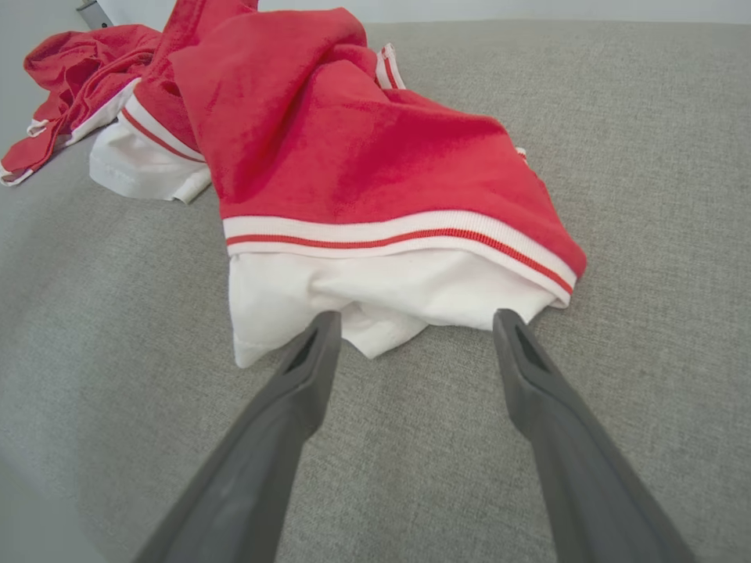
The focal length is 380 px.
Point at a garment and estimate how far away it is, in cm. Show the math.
Position in the image: (393, 227)
Edges: (221, 204), (510, 140)
Size in the image = √((510 - 221)² + (204 - 140)²) = 296 px
True size ≈ 13.2 cm
Depth = focal length × true size / size in the image = 380 × 13.2 / 296 = 16.9 cm
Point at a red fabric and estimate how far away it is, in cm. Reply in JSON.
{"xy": [84, 63], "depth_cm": 34.8}
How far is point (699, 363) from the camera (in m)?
0.130
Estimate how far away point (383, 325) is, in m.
0.149
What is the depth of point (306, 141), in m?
0.175
